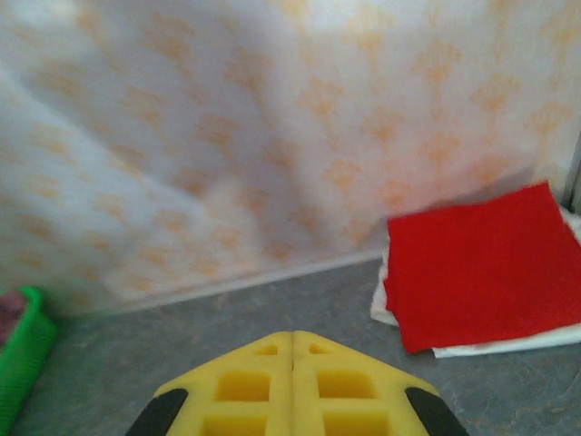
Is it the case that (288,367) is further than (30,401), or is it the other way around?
(30,401)

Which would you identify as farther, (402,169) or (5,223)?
(5,223)

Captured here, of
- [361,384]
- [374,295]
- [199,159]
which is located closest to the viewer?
[361,384]

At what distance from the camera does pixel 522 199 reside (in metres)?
0.49

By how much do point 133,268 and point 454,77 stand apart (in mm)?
600

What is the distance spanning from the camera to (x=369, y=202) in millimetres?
562

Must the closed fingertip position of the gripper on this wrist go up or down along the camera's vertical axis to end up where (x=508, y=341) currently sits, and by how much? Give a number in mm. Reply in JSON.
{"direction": "down", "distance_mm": 117}

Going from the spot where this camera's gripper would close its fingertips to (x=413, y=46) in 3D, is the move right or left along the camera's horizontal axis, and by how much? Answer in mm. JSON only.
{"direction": "right", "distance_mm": 136}

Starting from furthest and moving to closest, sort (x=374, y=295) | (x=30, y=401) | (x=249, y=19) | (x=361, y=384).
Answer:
(x=30, y=401) → (x=374, y=295) → (x=249, y=19) → (x=361, y=384)

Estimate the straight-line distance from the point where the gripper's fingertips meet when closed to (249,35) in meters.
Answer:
0.38

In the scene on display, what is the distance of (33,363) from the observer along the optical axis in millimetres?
626

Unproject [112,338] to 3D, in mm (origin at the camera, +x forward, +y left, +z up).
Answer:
(649, 336, -227)

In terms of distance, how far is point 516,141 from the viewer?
19.41 inches

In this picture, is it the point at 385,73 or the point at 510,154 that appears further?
the point at 510,154

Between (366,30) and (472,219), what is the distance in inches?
11.95

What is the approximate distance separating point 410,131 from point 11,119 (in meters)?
0.52

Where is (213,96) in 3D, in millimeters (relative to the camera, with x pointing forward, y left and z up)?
(436, 99, 146)

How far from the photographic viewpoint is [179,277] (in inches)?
26.51

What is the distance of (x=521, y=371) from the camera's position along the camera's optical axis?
420mm

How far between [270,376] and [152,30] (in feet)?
1.37

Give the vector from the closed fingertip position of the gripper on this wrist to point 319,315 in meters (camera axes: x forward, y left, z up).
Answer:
(0.462, -0.039, -0.122)

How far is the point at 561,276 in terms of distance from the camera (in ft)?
1.36

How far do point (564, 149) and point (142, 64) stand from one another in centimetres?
57.8

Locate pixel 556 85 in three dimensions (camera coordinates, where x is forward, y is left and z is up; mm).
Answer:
(438, -327, 161)

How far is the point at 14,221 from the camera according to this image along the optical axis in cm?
56.2

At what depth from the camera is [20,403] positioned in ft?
1.95

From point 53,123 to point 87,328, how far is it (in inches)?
16.61
